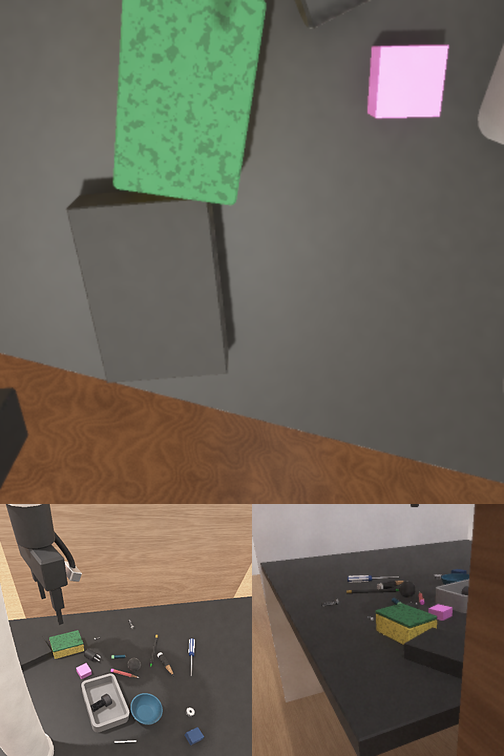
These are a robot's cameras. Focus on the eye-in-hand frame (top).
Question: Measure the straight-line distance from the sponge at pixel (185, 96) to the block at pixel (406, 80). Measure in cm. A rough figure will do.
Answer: 11

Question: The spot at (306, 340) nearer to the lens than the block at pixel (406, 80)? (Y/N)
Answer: N

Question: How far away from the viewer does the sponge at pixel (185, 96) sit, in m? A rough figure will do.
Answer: 0.23

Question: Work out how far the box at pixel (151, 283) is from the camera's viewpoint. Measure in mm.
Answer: 282

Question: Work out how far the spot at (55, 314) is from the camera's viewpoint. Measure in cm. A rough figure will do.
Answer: 32

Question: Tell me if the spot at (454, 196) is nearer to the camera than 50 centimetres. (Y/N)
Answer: Y

